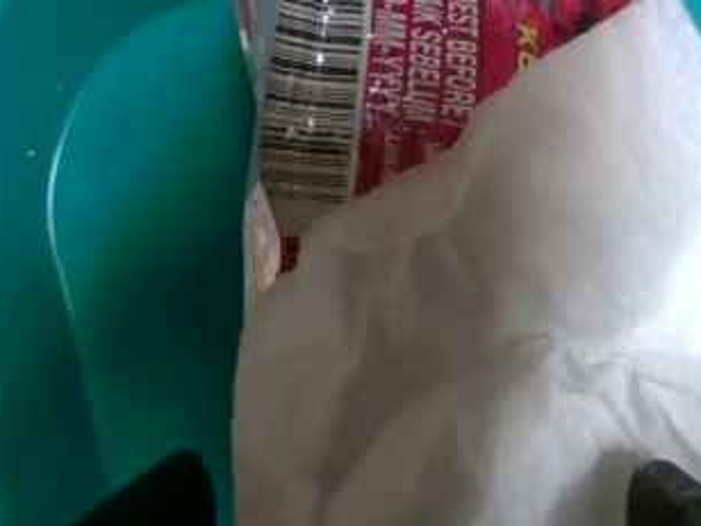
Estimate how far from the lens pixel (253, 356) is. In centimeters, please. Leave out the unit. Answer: 9.4
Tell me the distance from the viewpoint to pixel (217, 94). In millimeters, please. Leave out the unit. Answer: 118
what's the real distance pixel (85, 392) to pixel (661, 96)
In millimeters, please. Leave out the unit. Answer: 100
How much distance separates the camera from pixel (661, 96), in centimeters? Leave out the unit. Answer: 8.9
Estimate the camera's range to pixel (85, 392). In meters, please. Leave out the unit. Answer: 0.128
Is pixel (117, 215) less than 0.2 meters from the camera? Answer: Yes
